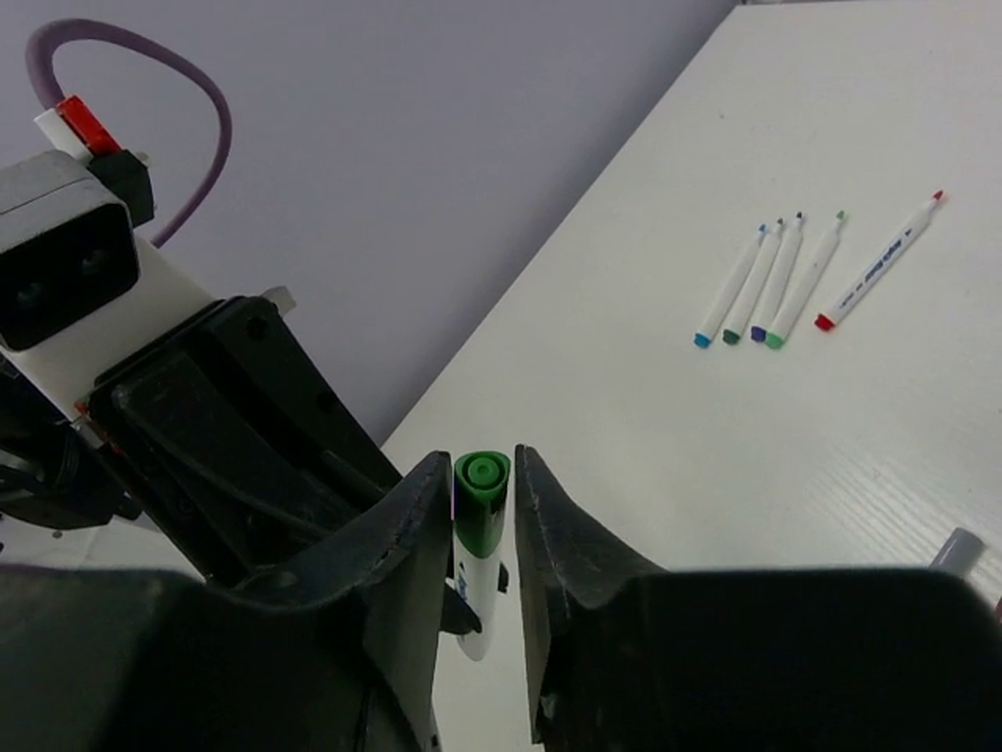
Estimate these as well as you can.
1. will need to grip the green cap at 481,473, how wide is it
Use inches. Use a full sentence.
The green cap at 481,473 measures 0.4 inches across.
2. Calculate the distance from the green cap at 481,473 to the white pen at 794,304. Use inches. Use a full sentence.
Going straight from the green cap at 481,473 to the white pen at 794,304 covers 14.7 inches.
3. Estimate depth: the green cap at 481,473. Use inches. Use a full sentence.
Measured from the camera, the green cap at 481,473 is 5.3 inches away.
